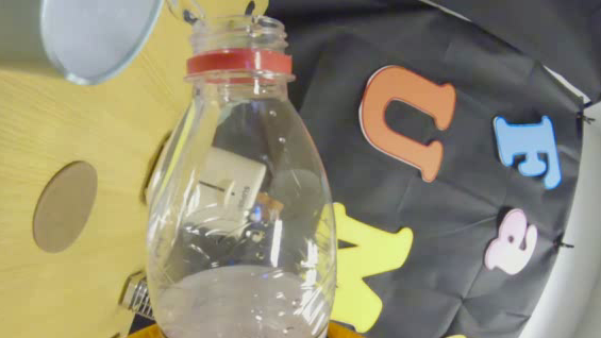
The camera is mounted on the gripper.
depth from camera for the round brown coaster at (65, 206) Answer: The distance between the camera and the round brown coaster at (65, 206) comes out to 0.345 m.
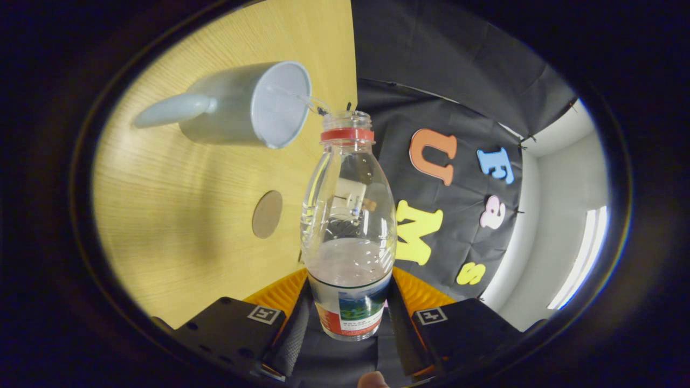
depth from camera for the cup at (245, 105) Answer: The distance between the camera and the cup at (245, 105) comes out to 0.087 m.
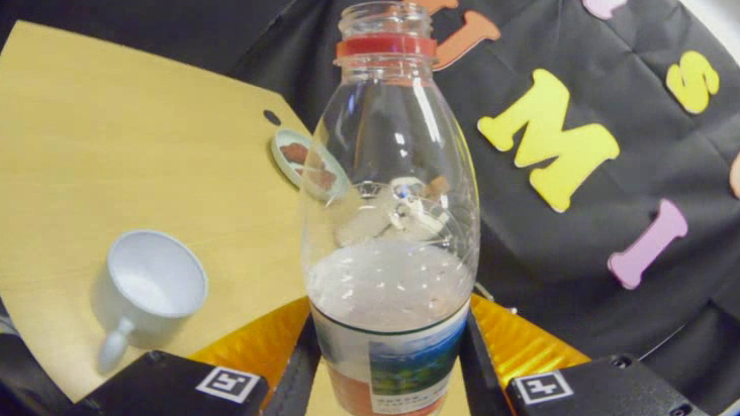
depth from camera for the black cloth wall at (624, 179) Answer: The distance between the camera and the black cloth wall at (624, 179) comes out to 0.727 m.
